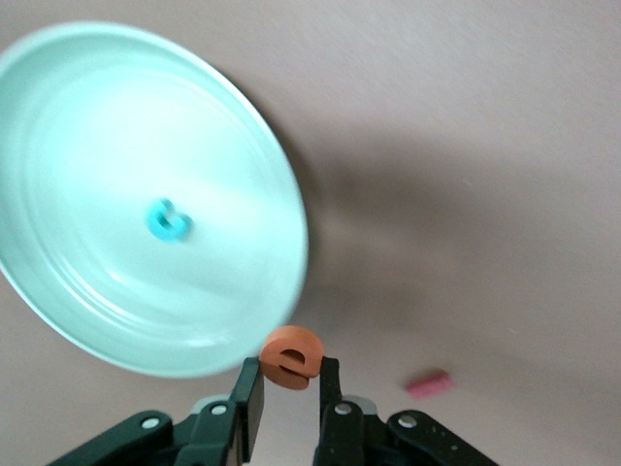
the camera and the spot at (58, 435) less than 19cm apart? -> Nope
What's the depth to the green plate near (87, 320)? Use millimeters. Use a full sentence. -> The green plate near (87, 320) sits 246mm from the camera.
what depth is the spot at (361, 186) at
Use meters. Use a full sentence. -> From the lens, the spot at (361, 186) is about 0.200m away.
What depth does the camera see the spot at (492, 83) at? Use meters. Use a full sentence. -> In this image, the depth of the spot at (492, 83) is roughly 0.173m.
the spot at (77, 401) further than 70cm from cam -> Nope
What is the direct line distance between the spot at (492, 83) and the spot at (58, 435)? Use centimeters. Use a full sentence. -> The 3D distance between the spot at (492, 83) and the spot at (58, 435) comes to 41.7cm.
